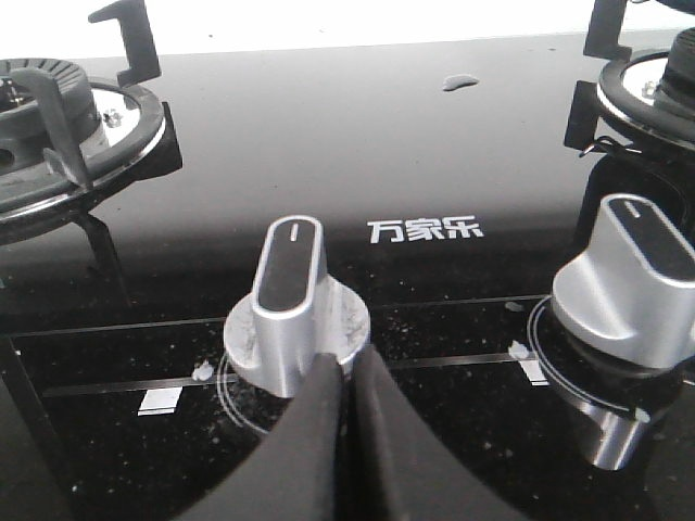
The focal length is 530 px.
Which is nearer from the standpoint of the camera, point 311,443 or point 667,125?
point 311,443

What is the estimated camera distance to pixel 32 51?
1.539 ft

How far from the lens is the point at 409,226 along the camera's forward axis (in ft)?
0.74

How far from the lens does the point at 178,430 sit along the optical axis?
0.480 feet

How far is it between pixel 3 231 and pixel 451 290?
0.626ft

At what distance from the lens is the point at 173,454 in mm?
140

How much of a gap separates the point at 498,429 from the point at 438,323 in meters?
0.04

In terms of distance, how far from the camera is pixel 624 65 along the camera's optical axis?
13.59 inches

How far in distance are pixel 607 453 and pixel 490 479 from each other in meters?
0.03

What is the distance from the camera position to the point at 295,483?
6.2 cm

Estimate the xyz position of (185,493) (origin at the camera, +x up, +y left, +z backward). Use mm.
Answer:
(-62, 40, -131)

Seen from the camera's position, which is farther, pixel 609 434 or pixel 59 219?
pixel 59 219

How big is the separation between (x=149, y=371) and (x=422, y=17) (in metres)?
0.46

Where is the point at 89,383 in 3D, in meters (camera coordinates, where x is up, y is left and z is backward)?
(-0.043, 0.077, -0.161)

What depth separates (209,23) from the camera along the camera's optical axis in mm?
512

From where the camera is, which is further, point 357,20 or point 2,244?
point 357,20

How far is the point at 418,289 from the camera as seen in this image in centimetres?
18.8
